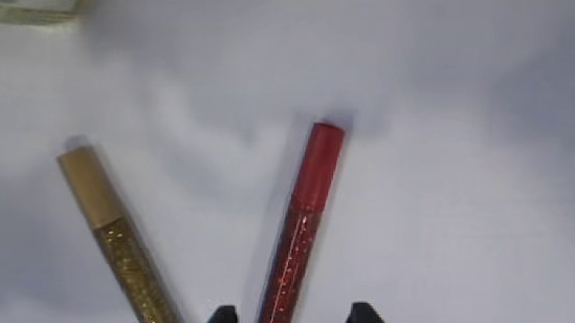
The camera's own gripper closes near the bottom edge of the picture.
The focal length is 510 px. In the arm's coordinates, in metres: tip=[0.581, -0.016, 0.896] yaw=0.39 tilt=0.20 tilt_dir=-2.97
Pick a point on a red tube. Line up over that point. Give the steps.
Red tube: pixel (294, 258)
Spot straight below the gripper: (326, 198)
Offset right in the image ≈ -0.012 m
Offset up in the image ≈ -0.026 m
Image right, in the arm's axes = (cos(yaw), sin(yaw)) = (cos(0.39), sin(0.39)) = (0.925, 0.380)
Image up, in the arm's axes = (-sin(yaw), cos(yaw)) = (-0.380, 0.925)
Move = offset right × image right + offset up × image up = -0.012 × (0.925, 0.380) + (-0.026) × (-0.380, 0.925) = (-0.001, -0.029) m
Target = tip + move = (0.581, -0.016) + (-0.001, -0.029) = (0.580, -0.045) m
Length of the move = √((-0.001)² + (-0.029)²) = 0.029 m
Lined up already (within 0.02 m)? 0.029 ≥ 0.02, so no
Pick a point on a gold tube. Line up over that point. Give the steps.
Gold tube: pixel (125, 254)
Spot straight below the gripper: (326, 198)
Offset right in the image ≈ -0.083 m
Offset up in the image ≈ -0.029 m
Image right, in the arm's axes = (cos(yaw), sin(yaw)) = (cos(0.39), sin(0.39)) = (0.925, 0.380)
Image up, in the arm's axes = (-sin(yaw), cos(yaw)) = (-0.380, 0.925)
Move = offset right × image right + offset up × image up = -0.083 × (0.925, 0.380) + (-0.029) × (-0.380, 0.925) = (-0.066, -0.058) m
Target = tip + move = (0.581, -0.016) + (-0.066, -0.058) = (0.515, -0.074) m
Length of the move = √((-0.066)² + (-0.058)²) = 0.088 m
Lined up already (within 0.02 m)? 0.088 ≥ 0.02, so no
